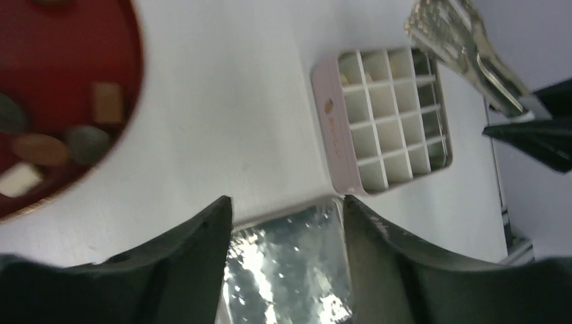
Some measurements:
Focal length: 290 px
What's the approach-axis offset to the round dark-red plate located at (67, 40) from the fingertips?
Around 17.5 centimetres to go.

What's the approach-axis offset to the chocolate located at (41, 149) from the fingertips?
Around 8.2 centimetres to go.

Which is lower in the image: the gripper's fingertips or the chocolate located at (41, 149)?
The gripper's fingertips are lower in the image.

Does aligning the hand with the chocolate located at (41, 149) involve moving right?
No.

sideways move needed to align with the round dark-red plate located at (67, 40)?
Around 20.1 centimetres left.

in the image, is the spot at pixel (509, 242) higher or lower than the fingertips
The spot at pixel (509, 242) is lower in the image.

